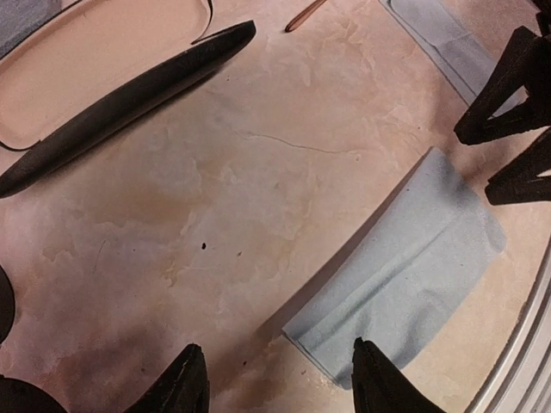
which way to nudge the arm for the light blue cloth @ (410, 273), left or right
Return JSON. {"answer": "right"}
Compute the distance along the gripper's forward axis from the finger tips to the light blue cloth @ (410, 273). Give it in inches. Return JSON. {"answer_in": 2.1}
